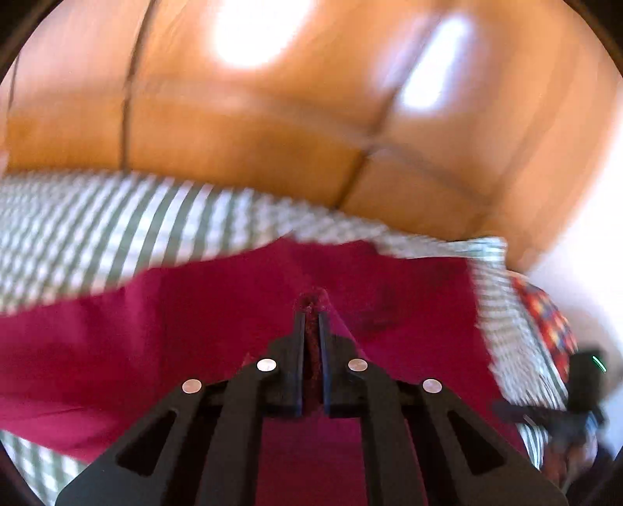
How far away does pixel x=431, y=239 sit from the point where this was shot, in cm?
47.8 cm
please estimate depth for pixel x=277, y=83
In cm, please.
26.4 cm
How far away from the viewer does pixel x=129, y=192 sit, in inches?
9.2 in
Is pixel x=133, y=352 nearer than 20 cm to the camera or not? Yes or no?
yes
